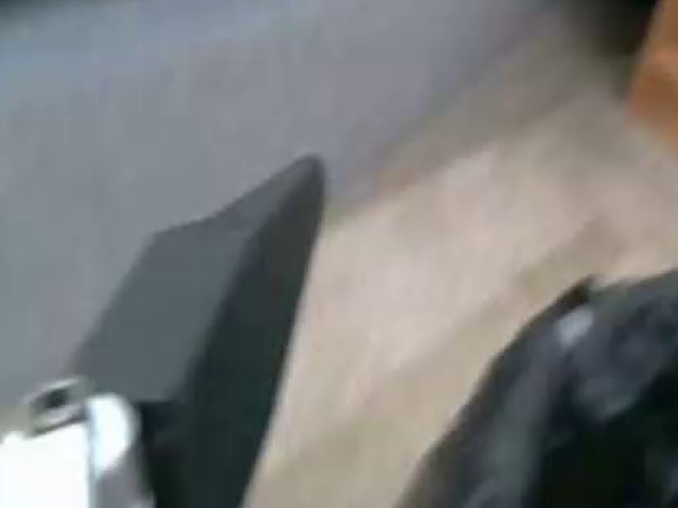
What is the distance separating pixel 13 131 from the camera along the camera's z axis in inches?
17.35

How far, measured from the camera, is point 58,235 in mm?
492

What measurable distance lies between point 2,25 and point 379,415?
0.981 feet

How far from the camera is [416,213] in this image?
0.73 meters

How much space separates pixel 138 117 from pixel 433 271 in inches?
11.28

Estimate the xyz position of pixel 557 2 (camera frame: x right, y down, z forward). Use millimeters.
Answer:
(301, -262, 1067)

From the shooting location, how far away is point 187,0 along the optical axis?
0.50 meters

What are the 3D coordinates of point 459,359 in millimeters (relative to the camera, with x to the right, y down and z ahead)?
(95, 62, 631)

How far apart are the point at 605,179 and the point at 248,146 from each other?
1.444ft

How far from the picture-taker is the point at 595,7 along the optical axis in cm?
109.7

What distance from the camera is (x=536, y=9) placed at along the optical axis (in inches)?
38.18

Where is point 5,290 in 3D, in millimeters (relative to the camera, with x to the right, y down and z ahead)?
(-178, 14, 487)

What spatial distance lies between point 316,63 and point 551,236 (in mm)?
291

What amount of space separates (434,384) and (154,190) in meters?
0.23

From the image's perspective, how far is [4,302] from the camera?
1.607 ft

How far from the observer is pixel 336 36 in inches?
23.36

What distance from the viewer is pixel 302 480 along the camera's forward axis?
21.19 inches

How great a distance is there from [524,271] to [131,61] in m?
0.39
